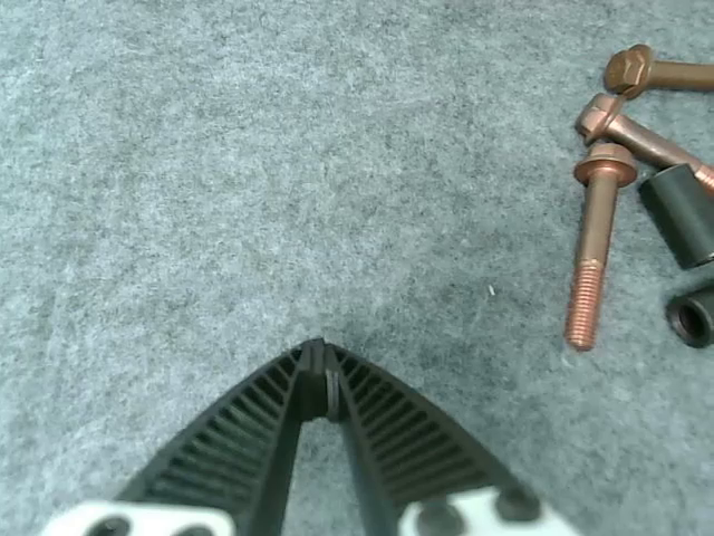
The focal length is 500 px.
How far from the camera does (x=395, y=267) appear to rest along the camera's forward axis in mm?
179

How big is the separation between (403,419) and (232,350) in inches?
3.35

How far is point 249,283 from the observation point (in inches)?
6.93

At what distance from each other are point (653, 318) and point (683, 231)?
32mm

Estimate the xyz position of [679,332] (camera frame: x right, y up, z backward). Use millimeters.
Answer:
(110, -22, -171)

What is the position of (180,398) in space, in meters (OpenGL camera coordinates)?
(-0.056, -0.041, -0.161)

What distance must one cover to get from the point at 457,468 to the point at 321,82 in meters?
0.169

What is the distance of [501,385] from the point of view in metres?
0.165

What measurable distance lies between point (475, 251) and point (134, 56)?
0.161 meters

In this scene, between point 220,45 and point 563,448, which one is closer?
point 563,448

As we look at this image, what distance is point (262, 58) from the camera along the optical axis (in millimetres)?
212

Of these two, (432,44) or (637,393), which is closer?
(637,393)

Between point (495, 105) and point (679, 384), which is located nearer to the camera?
point (679, 384)

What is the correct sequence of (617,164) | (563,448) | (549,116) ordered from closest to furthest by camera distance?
(563,448), (617,164), (549,116)

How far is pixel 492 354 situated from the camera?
0.554 ft

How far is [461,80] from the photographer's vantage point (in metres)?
0.211

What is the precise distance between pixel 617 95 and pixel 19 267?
23.8 centimetres

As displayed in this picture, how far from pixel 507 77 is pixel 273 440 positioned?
18.2 centimetres

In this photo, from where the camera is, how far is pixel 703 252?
0.171 m

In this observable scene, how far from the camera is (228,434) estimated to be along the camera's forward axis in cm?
9.6

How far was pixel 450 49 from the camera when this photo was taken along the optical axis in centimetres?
21.7

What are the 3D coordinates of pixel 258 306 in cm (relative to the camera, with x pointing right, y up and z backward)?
(-3.3, -1.3, -17.3)

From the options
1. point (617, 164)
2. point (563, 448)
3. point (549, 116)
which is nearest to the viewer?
point (563, 448)
